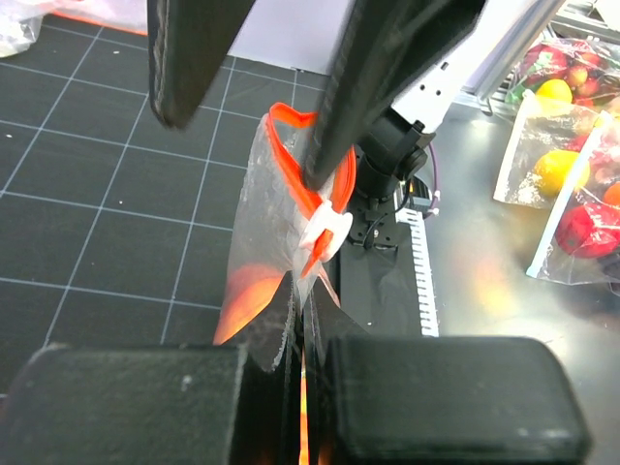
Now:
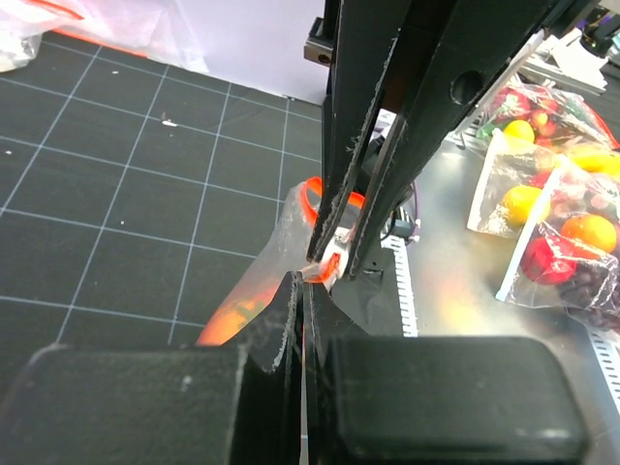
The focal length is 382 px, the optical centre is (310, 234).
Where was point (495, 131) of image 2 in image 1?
[526, 93]
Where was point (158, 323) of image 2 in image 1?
[155, 303]
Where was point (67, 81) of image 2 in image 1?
[68, 63]
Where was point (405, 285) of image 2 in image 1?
[422, 261]
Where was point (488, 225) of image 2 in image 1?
[518, 195]
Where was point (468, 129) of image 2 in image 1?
[495, 93]
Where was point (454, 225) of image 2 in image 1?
[479, 196]
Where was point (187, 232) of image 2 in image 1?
[187, 211]
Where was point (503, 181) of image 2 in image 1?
[535, 147]
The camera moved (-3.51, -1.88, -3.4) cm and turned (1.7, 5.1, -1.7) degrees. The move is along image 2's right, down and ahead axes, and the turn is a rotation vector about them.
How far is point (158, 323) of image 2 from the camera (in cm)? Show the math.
Match in image 1: (155, 303)
Lens distortion: small
With the camera's turn undone = (155, 303) rotated by (-1.7, -5.1, 1.7) degrees = (110, 313)
Shift in x = 110 − 158 = -48 px
Pixels from centre = 110 − 310 = -200 px
Depth = (focal length × move right − pixels from centre × move ahead) ÷ shift = (382 × (-3.51) − (-200) × (-3.4)) ÷ (-48) = (-1340.82 − 680) ÷ (-48) = -2020.82 ÷ (-48) = 42.1 cm
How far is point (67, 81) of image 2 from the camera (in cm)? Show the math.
Match in image 1: (68, 63)
Lens distortion: small
With the camera's turn undone = (68, 63) rotated by (-1.7, -5.1, 1.7) degrees = (27, 58)
Shift in x = 27 − 67 = -40 px
Pixels from centre = 27 − 310 = -283 px
Depth = (focal length × move right − pixels from centre × move ahead) ÷ shift = (382 × (-3.51) − (-283) × (-3.4)) ÷ (-40) = (-1340.82 − 962.2) ÷ (-40) = -2303.02 ÷ (-40) = 57.6 cm
